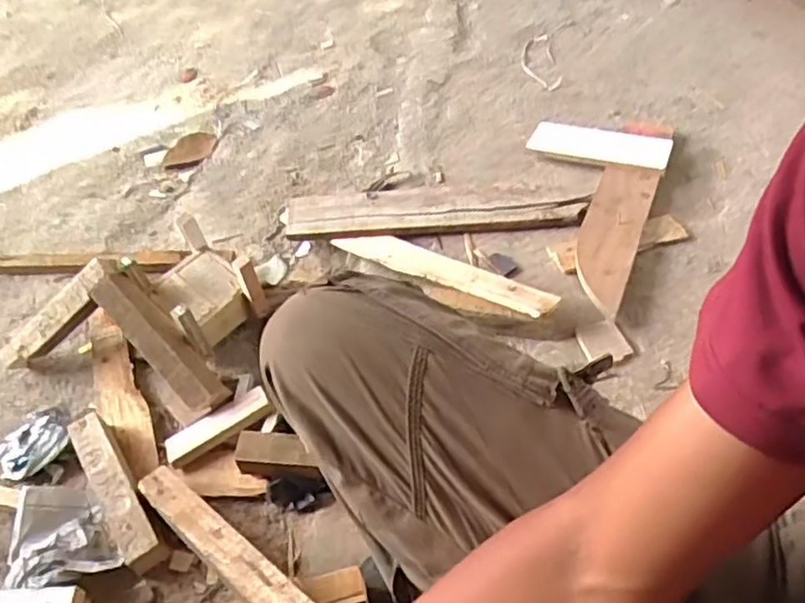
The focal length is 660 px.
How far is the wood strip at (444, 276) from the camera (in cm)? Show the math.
Edges: (341, 238), (549, 312)
Physical size: about 36.2 cm
Size in pixels = sqrt((549 - 341)^2 + (312 - 238)^2) = 221 px
Distance from the camera = focal length * physical size / size in pixels = 660 * 36.2 / 221 = 108.1 cm
